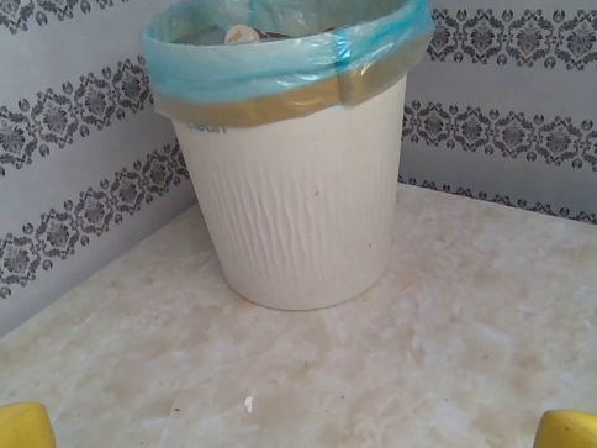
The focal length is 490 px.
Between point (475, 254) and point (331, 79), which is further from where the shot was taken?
point (475, 254)
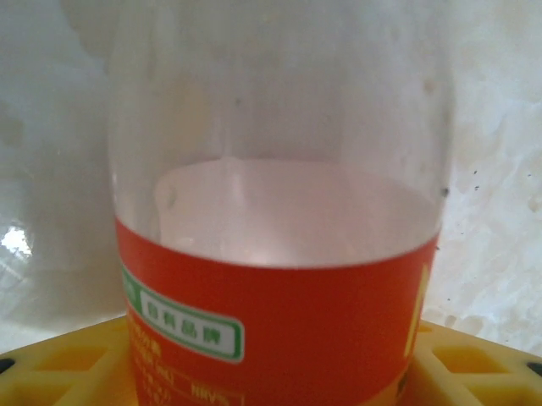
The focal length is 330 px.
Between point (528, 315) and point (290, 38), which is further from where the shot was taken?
point (528, 315)
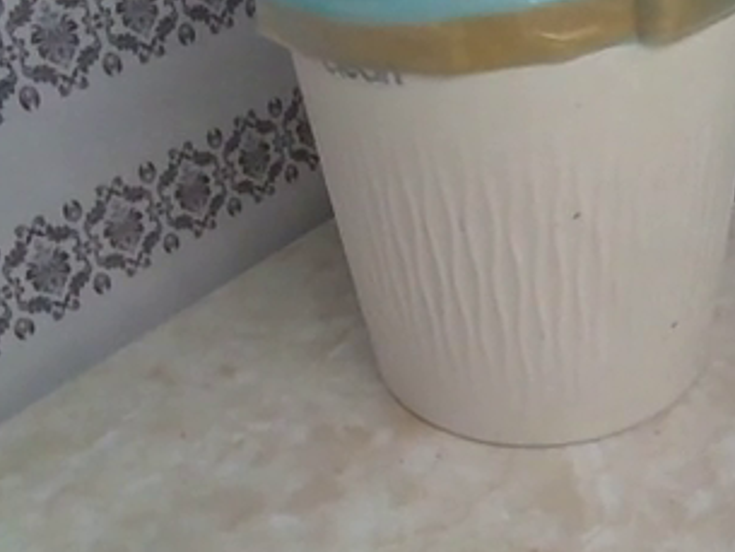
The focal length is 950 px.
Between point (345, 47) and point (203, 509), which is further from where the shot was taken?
point (203, 509)
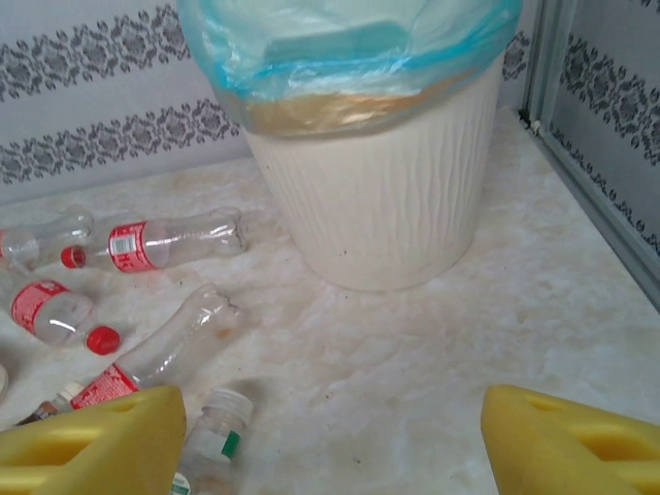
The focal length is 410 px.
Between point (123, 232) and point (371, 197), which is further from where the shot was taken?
point (123, 232)
